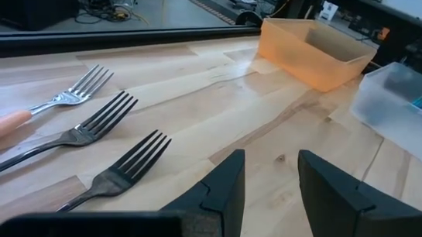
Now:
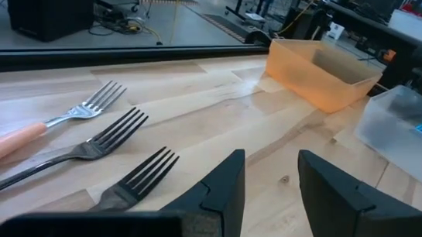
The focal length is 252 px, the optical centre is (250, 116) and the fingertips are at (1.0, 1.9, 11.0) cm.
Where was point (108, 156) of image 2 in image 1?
[97, 142]
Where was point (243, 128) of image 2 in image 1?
[237, 109]
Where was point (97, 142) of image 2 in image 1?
[86, 128]
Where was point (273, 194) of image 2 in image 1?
[270, 173]
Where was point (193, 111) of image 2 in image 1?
[185, 94]
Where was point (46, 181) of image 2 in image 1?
[34, 168]
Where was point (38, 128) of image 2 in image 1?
[21, 116]
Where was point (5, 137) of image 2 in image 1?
out of view
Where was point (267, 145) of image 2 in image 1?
[262, 126]
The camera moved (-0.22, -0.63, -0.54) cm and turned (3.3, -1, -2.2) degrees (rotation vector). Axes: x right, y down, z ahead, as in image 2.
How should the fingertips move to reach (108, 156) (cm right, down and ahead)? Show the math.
Match in image 1: (97, 142)
Lens distortion: small
Without the rotation = (97, 142) rotated by (-3.3, 1, 2.2) degrees = (101, 151)
Shift in x = 101 - 108 = -7 px, too small to triangulate
Estimated depth: about 22.3 cm
Right of the camera = (x - centre x) * depth / focal length = (108 - 250) * 22.3 / 252 = -12.6 cm
Down from the camera = (y - centre y) * depth / focal length = (156 - 116) * 22.3 / 252 = 3.5 cm
From the fingertips = (right, down, depth) - fingertips = (-12.6, 3.5, 22.3) - (1.0, 1.9, 11.0) = (-13.6, 1.6, 11.3) cm
Between the fingers? no
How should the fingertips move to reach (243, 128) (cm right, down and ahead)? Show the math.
Match in image 1: (237, 109)
Lens distortion: small
Without the rotation = (237, 109) rotated by (-3.3, 1, 2.2) degrees = (241, 123)
Shift in y = 123 - 128 = -5 px, too small to triangulate
Estimated depth: about 33.3 cm
Right of the camera = (x - centre x) * depth / focal length = (243 - 250) * 33.3 / 252 = -0.9 cm
Down from the camera = (y - centre y) * depth / focal length = (128 - 116) * 33.3 / 252 = 1.6 cm
From the fingertips = (right, down, depth) - fingertips = (-0.9, 1.6, 33.3) - (1.0, 1.9, 11.0) = (-1.9, -0.3, 22.3) cm
Between the fingers? no
